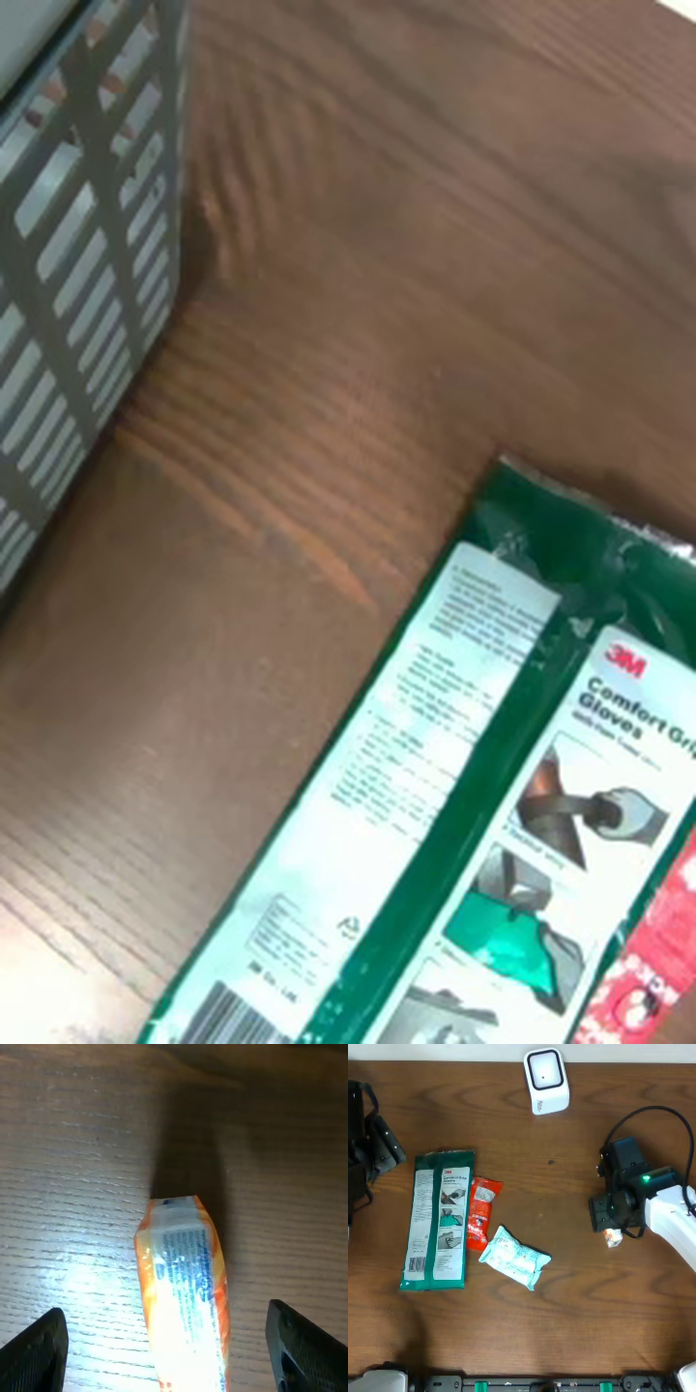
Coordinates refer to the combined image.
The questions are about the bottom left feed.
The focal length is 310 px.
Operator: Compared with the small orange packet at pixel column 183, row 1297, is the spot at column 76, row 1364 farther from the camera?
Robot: yes
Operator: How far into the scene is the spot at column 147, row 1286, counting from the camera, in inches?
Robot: 4.1 in
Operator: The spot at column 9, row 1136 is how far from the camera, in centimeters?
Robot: 14.4 cm
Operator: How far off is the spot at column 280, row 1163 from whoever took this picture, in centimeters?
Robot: 15.0 cm
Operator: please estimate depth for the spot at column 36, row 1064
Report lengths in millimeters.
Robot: 137 mm
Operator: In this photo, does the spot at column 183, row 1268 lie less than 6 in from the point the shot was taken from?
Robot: yes
